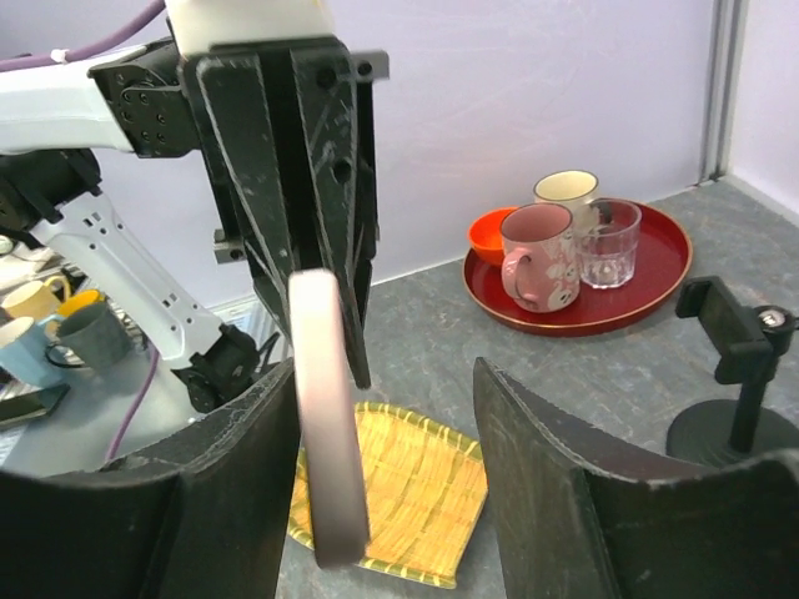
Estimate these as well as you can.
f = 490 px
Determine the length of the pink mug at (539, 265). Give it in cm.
13.5 centimeters or so.
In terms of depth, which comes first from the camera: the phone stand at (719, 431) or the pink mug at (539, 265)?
The phone stand is the nearer one.
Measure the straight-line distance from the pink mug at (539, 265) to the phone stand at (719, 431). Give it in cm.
Looks like 24.5 centimeters.
